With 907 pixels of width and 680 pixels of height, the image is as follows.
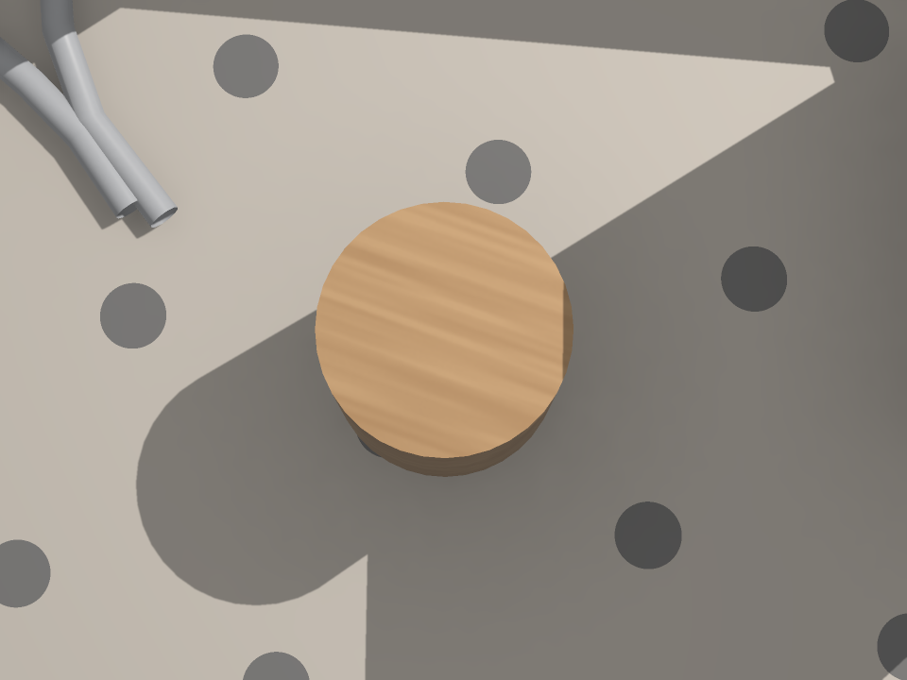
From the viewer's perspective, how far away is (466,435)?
0.360 meters

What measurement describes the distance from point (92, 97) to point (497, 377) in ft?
0.370

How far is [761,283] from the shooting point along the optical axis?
41.7cm

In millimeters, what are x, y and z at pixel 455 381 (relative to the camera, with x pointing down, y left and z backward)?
(7, 0, -361)

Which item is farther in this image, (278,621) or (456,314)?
(278,621)

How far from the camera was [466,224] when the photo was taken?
14.37 inches

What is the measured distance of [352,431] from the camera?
1.356ft

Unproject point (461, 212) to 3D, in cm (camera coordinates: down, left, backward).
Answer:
(-2.3, -0.1, -36.5)

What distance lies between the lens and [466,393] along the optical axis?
36.1cm

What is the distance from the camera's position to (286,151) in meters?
0.421

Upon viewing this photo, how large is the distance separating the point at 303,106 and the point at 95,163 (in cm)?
4.4

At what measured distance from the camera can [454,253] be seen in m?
0.364

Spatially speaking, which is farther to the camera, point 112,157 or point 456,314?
point 112,157

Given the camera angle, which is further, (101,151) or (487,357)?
(101,151)

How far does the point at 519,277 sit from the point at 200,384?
0.273 ft

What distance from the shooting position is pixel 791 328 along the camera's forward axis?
1.366ft

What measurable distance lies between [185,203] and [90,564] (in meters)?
0.076

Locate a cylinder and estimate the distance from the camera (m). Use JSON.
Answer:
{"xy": [444, 337], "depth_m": 0.362}
